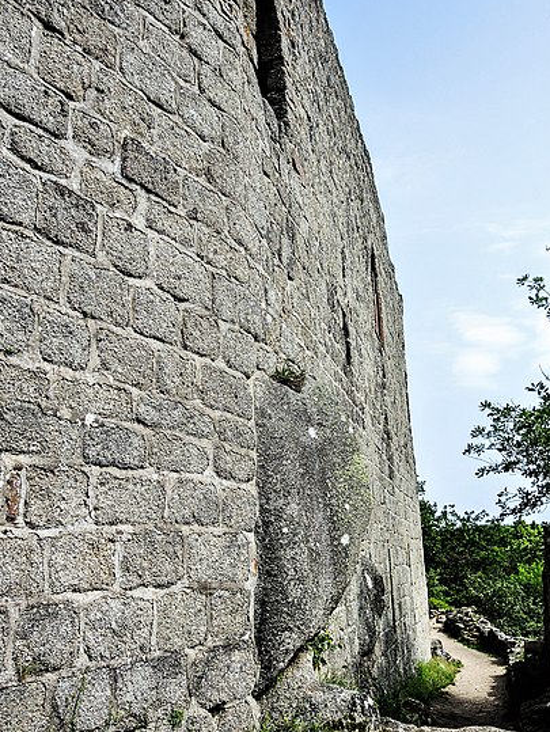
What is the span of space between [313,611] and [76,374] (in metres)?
1.73

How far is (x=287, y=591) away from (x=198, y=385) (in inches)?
40.6

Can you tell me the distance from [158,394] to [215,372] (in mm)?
398

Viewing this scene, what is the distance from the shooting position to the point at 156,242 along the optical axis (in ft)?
9.70

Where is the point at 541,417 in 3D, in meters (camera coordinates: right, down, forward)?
(3.97, 0.77, 10.98)

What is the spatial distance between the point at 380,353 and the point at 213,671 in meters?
5.90

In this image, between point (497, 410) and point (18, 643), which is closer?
point (18, 643)

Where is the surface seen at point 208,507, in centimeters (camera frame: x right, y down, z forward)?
(-27, 57, 297)

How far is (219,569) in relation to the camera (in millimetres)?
2958

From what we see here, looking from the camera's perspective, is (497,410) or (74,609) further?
(497,410)

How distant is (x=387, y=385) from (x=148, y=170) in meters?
6.09

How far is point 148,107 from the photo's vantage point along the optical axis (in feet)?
10.0

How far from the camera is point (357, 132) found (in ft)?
25.3

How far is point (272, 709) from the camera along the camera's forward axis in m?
3.15

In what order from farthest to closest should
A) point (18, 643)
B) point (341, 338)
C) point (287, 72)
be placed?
point (341, 338), point (287, 72), point (18, 643)

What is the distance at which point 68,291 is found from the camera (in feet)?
8.24

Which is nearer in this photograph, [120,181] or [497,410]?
[120,181]

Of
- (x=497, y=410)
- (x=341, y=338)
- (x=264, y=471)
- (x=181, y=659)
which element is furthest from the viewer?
(x=497, y=410)

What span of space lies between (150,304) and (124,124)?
71 cm

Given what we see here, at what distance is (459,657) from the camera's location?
11.8 meters

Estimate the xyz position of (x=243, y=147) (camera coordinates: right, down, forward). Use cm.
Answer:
(-16, -109, 372)

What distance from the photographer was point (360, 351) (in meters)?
6.73

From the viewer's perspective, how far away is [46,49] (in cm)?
262
